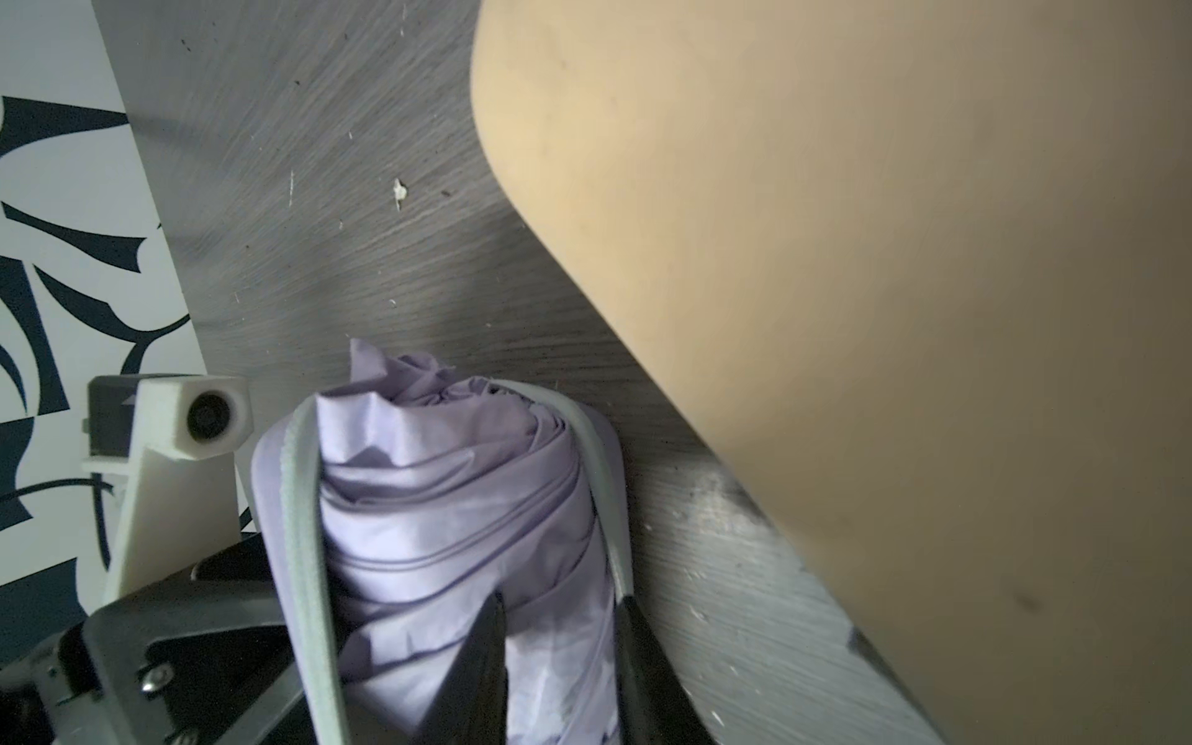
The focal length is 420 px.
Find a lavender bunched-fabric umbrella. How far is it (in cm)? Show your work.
Location: (457, 513)
Endpoints: (324, 549), (604, 537)
Span in pixels = sqrt((604 - 324)**2 + (549 - 537)**2) = 280 px
Actual span ~ 6.2 cm
Distance from the camera = focal length * actual span / span in pixels = 420 * 6.2 / 280 = 9.3 cm
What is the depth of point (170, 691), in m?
0.13
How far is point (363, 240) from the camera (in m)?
0.20
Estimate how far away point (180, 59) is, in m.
0.31
